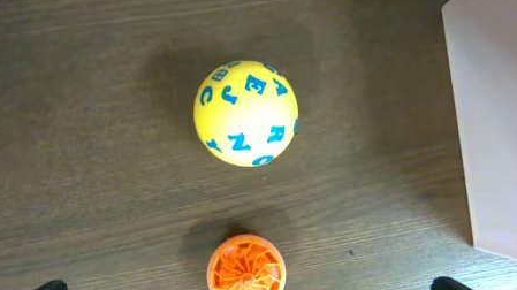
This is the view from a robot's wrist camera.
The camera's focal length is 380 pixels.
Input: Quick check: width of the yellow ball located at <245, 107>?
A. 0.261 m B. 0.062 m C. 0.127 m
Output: B
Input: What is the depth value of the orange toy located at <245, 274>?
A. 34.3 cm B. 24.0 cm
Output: B
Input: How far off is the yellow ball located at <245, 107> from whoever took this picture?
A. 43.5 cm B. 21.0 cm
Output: B
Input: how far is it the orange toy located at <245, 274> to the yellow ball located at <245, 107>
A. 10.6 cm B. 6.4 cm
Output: A
